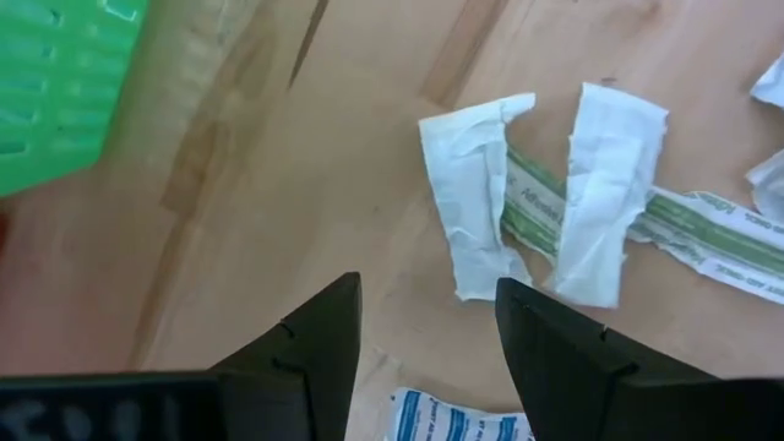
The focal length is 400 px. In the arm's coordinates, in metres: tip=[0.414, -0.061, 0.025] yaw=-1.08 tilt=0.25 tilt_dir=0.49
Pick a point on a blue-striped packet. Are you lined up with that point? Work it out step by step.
Blue-striped packet: pixel (429, 420)
Going straight down, the gripper lands at: (429, 284)
Gap right in the picture ~ 0.000 m
Gap up in the picture ~ -0.045 m
Picture right, in the arm's axes = (cos(yaw), sin(yaw)) = (cos(-1.08), sin(-1.08)) = (0.471, -0.882)
Picture up, in the arm's axes = (-sin(yaw), cos(yaw)) = (0.882, 0.471)
Move = gap right * picture right + gap up * picture up = 0.000 * (0.471, -0.882) + (-0.045) * (0.882, 0.471) = (-0.040, -0.021) m
New position = tip + move = (0.414, -0.061) + (-0.040, -0.021) = (0.374, -0.082) m
Distance to move = sqrt((-0.040)**2 + (-0.021)**2) = 0.045 m
Lined up (within 0.02 m)? 0.045 >= 0.02, so no
